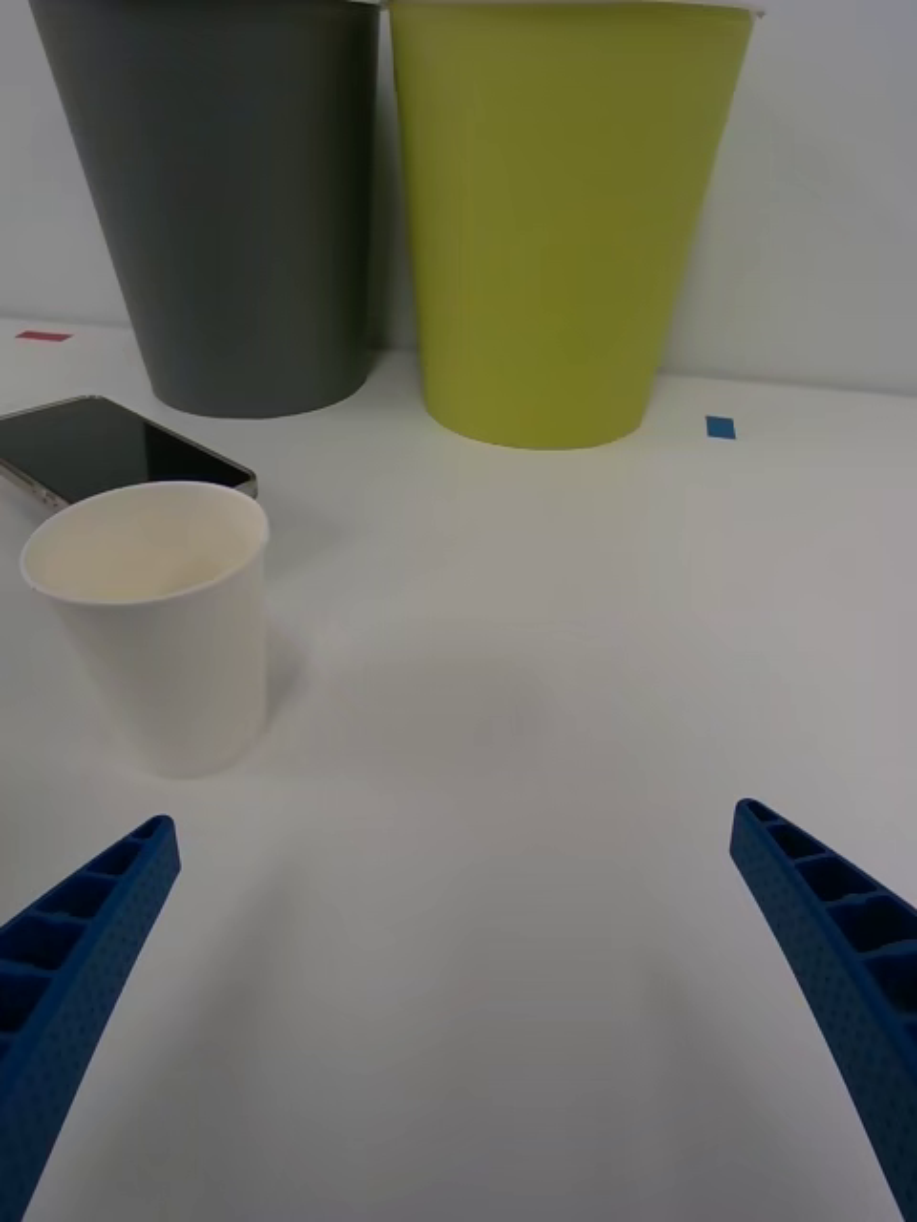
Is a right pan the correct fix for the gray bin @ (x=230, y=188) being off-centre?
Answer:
no
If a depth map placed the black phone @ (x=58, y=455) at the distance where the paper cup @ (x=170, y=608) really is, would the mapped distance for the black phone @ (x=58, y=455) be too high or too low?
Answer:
too low
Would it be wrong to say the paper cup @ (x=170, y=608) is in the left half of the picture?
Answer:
no
